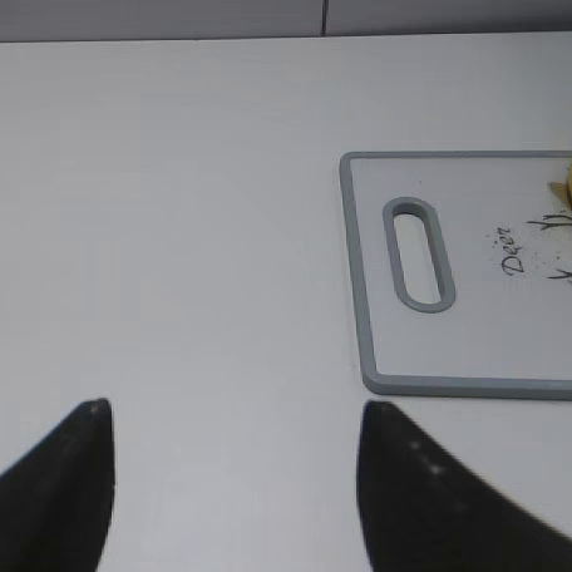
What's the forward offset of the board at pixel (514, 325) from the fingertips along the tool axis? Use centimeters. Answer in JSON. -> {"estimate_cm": 27.0}
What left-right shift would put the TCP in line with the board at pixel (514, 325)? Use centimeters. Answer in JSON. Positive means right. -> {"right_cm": 18.6}
